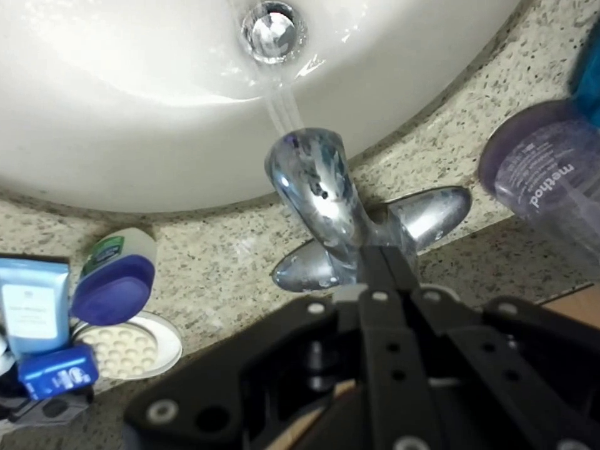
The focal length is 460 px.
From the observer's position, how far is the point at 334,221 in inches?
9.31

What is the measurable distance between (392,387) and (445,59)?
0.862 feet

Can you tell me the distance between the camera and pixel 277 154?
224mm

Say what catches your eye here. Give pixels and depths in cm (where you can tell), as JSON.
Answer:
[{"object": "small dark-blue-lidded jar", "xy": [114, 275], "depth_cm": 27.3}, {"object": "drain", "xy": [272, 34]}]

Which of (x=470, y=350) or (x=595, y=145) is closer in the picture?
(x=470, y=350)

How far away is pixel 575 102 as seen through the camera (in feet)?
0.948

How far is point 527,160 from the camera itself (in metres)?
0.285

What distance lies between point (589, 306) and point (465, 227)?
100 mm

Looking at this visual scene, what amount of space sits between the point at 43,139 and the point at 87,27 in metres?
0.079

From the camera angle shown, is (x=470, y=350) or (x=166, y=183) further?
(x=166, y=183)

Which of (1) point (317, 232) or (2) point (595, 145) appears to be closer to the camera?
(1) point (317, 232)

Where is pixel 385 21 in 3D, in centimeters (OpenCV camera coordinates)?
(6.4, -15.1, 34.1)

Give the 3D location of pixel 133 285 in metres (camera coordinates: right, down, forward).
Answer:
(-0.101, 0.036, 0.276)

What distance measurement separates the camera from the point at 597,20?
26.4 cm

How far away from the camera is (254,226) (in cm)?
32.7

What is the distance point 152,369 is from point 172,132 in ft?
0.709

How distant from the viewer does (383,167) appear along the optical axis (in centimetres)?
31.3

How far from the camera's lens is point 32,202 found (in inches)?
11.78
